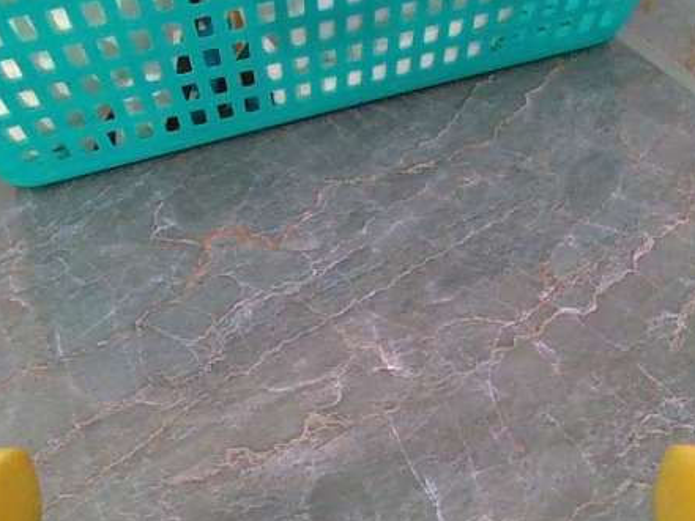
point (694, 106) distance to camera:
10 inches.
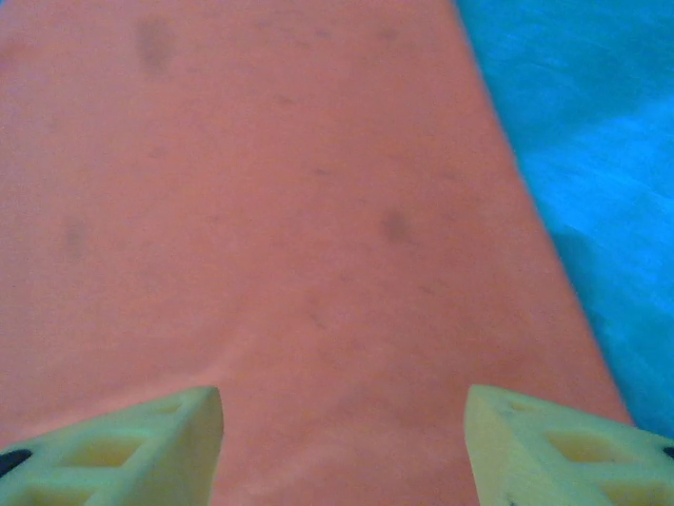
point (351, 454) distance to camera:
7 inches.
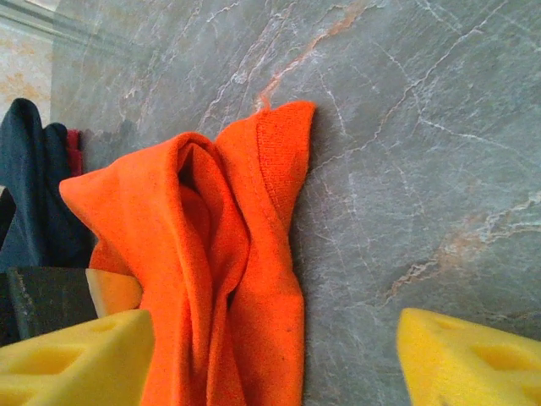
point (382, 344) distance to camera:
5 inches.
